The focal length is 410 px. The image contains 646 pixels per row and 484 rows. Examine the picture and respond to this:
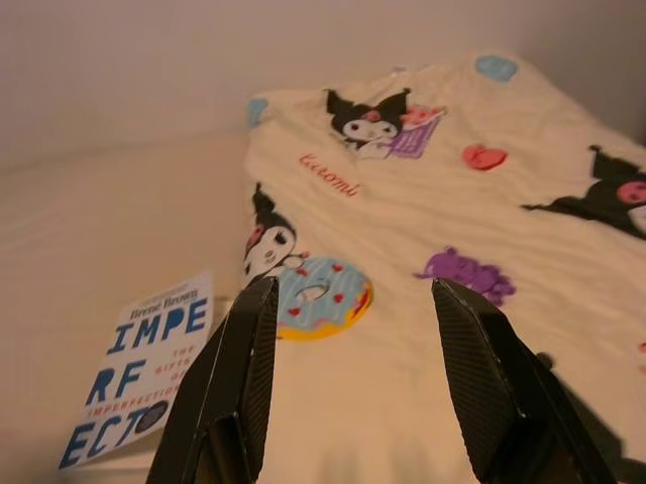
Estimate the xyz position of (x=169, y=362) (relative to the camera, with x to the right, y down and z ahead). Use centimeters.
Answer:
(-15.6, 12.5, 41.4)

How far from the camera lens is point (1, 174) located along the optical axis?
35.50 inches

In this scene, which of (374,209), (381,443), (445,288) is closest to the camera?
(445,288)

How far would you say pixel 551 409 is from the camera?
6.7 centimetres

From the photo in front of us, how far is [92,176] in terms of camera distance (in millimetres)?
830

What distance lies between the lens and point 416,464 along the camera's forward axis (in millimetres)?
334

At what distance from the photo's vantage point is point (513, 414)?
0.068 metres

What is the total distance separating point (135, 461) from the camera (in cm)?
37.5

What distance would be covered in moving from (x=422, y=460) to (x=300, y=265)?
251mm

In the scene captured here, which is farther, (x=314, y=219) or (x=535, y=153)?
(x=535, y=153)

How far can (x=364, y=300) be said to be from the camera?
47.3 centimetres

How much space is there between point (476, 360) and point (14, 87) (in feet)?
3.447

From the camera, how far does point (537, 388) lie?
71mm

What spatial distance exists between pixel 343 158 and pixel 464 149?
0.215 m

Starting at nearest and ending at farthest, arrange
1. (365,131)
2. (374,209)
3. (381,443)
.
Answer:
(381,443) → (374,209) → (365,131)

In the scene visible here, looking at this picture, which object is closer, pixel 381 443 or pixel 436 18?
pixel 381 443

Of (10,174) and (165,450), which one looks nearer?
(165,450)

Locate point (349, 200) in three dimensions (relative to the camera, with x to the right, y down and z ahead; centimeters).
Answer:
(4.1, -6.0, 63.5)

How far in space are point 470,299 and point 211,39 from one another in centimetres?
88.4

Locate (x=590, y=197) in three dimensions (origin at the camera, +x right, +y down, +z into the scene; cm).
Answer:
(38.4, -6.0, 58.2)

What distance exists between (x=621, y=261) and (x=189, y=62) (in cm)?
83.2

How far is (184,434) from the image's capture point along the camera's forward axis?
6.3cm

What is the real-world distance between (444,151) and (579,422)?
0.705 m
